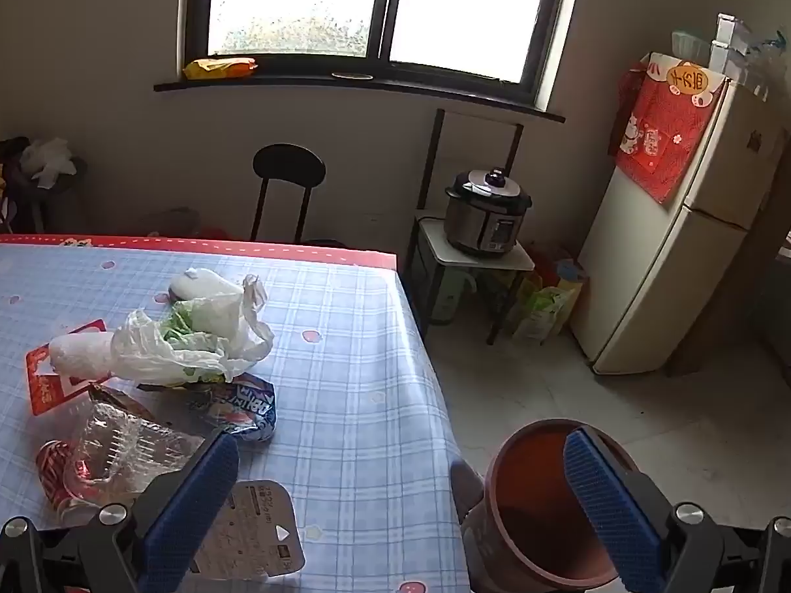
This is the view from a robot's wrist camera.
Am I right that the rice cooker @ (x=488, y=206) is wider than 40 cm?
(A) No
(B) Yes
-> A
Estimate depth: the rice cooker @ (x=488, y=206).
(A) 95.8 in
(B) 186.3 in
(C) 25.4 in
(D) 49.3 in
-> D
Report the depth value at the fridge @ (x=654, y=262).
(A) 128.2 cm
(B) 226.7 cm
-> A
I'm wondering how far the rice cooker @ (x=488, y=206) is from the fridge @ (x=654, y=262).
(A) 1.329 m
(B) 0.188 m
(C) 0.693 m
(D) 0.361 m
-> C
